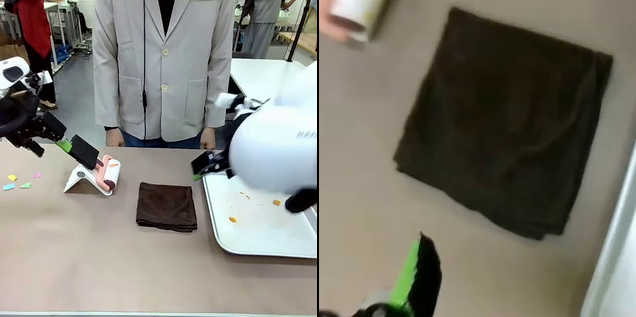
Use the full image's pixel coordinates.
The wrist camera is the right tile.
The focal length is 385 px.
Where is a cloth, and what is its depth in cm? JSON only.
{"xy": [506, 117], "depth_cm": 32.5}
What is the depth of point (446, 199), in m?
0.331
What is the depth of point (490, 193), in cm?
31.5
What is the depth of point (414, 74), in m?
0.359
